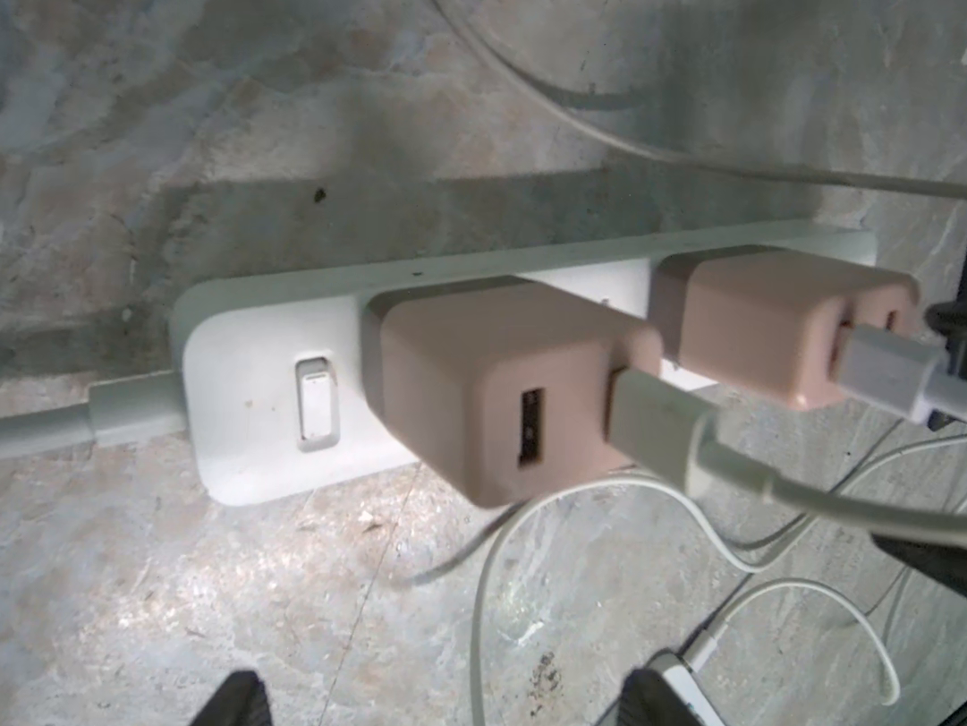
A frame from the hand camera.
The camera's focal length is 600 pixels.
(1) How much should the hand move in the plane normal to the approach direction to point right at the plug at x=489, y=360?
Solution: You'd move 0.8 cm right and 4.6 cm up.
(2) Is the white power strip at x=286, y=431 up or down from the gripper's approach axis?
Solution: Move up.
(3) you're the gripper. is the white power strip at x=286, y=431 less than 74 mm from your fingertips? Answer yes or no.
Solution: yes
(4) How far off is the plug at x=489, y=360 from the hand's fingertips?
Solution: 5.1 cm, roughly.
